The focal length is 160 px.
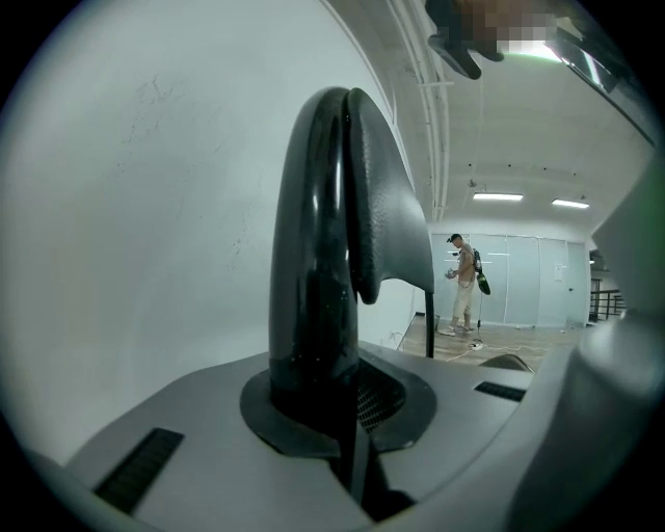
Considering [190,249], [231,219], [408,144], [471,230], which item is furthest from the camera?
[471,230]

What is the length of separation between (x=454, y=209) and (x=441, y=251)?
1.241 m

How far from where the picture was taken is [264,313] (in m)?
0.217

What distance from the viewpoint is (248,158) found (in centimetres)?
17.8

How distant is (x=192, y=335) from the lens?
0.441 ft

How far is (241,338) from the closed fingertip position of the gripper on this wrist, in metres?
0.159

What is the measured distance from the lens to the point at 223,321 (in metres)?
0.167

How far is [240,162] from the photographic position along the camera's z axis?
0.170 metres

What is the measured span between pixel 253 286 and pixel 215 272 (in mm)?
55

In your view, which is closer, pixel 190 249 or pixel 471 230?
pixel 190 249

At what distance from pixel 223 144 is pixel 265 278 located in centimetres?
19.2

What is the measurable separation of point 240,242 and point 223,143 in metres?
0.132

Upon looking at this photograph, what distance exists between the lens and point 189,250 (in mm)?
134

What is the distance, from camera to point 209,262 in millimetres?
154

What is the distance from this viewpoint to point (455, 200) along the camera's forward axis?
3341 millimetres

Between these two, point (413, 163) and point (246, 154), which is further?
point (413, 163)

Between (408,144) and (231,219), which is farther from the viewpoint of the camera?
(408,144)

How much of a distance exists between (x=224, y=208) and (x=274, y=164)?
110 mm

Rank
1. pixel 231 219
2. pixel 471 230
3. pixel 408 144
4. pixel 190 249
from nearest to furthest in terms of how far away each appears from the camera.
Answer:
1. pixel 190 249
2. pixel 231 219
3. pixel 408 144
4. pixel 471 230

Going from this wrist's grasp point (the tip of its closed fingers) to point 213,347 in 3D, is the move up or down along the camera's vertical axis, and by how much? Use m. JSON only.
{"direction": "down", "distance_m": 0.049}

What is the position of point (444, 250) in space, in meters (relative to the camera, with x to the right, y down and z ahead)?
(2.817, -0.352, 3.450)

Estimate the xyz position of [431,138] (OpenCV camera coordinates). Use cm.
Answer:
(127.6, -162.2, 148.3)

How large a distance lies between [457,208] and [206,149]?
16.086 feet

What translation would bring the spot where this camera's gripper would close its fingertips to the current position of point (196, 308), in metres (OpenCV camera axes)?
(-0.160, -0.005, 0.031)

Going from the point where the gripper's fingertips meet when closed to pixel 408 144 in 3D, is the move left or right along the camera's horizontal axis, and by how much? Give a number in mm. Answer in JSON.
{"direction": "right", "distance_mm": 1032}

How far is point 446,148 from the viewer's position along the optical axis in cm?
156.9

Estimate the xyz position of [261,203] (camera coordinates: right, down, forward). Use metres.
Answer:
(-0.101, -0.088, 0.204)
